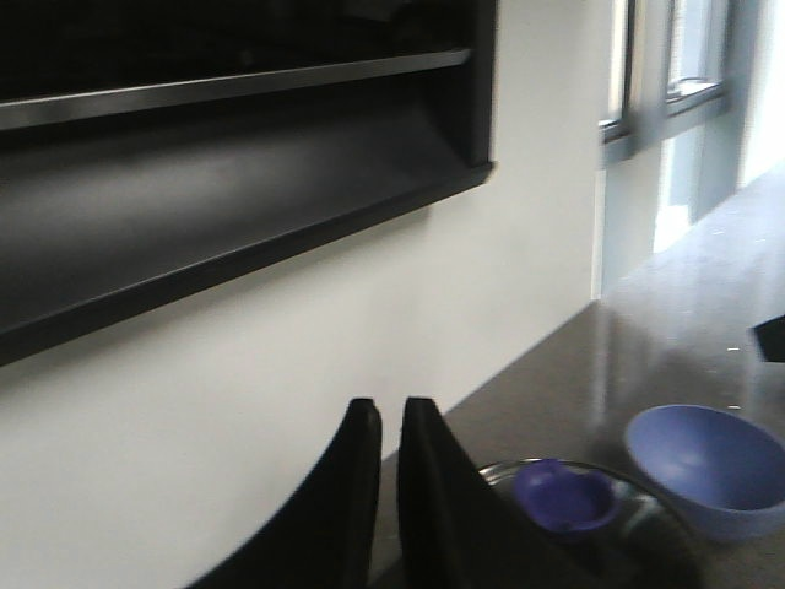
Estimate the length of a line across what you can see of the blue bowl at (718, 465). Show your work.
Actual size ≈ 12.9 cm
Edge pixels: (705, 408), (705, 535)
Size in pixels = 535 - 408 = 127 px
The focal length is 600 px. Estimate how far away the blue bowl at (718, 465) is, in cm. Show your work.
Depth = focal length · actual size / size in pixels = 600 · 12.9 / 127 = 60.9 cm
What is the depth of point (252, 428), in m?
0.53
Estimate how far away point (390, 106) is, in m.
0.52
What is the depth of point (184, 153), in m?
0.38
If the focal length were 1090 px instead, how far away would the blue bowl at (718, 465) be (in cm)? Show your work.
Depth = focal length · actual size / size in pixels = 1090 · 12.9 / 127 = 110.7 cm
